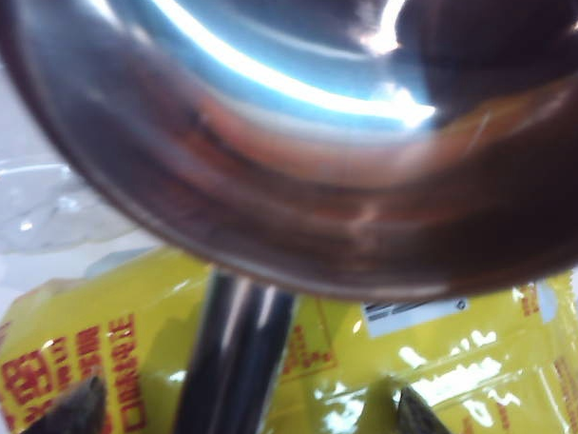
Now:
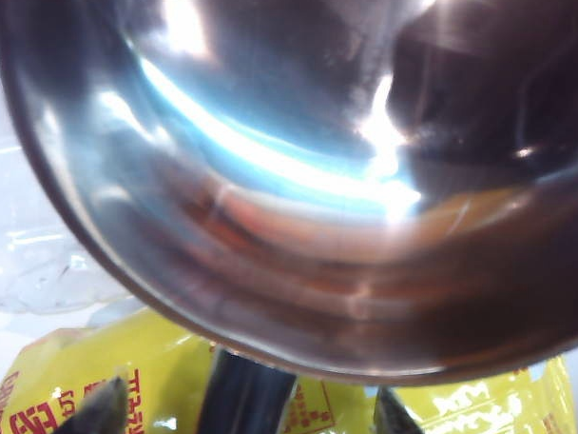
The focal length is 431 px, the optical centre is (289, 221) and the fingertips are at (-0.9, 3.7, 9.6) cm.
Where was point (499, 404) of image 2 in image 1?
[509, 346]
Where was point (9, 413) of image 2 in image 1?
[1, 362]
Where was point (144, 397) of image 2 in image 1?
[139, 342]
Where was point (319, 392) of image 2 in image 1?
[321, 332]
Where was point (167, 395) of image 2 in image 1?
[163, 341]
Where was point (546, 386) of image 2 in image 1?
[557, 329]
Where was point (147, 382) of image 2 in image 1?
[142, 328]
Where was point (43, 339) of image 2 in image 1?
[35, 289]
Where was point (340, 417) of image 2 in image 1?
[342, 357]
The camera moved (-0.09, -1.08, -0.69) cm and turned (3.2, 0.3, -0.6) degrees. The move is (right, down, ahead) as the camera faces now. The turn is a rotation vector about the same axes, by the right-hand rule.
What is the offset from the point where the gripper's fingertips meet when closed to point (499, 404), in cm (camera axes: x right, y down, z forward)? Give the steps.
Match in image 1: (509, 346)
Lens distortion: small
With the camera's turn undone = (509, 346) rotated by (-3.2, -0.3, 0.6) degrees = (509, 375)
Parallax in y = 375 - 404 = -29 px
Pixels from centre = 375 - 221 = 154 px
Depth = (focal length · move down - pixels from centre · move ahead) / parallax = (431 · (-1.08) - 154 · (-0.69)) / (-29) = (-465.48 - (-106.26)) / (-29) = -359.22 / (-29) = 12.4 cm
Right of the camera = (x - centre x) · depth / focal length = (499 - 289) · 12.4 / 431 = 6.0 cm
Down from the camera = (y - centre y) · depth / focal length = (404 - 221) · 12.4 / 431 = 5.3 cm
Offset = (right, down, depth) - fingertips = (6.0, 5.3, 12.4) - (-0.9, 3.7, 9.6) = (6.9, 1.6, 2.8) cm
Between the fingers? no
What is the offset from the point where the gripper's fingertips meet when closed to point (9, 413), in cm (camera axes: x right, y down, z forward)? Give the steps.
Match in image 1: (1, 362)
Lens distortion: small
With the camera's turn undone = (1, 362) rotated by (-3.2, -0.3, 0.6) degrees = (-10, 387)
Parallax in y = 387 - 413 = -26 px
Pixels from centre = 387 - 221 = 166 px
Depth = (focal length · move down - pixels from centre · move ahead) / parallax = (431 · (-1.08) - 166 · (-0.69)) / (-26) = (-465.48 - (-114.54)) / (-26) = -350.94 / (-26) = 13.5 cm
Right of the camera = (x - centre x) · depth / focal length = (9 - 289) · 13.5 / 431 = -8.8 cm
Down from the camera = (y - centre y) · depth / focal length = (413 - 221) · 13.5 / 431 = 6.0 cm
Offset = (right, down, depth) - fingertips = (-8.8, 6.0, 13.5) - (-0.9, 3.7, 9.6) = (-7.9, 2.3, 3.9) cm
Between the fingers? no
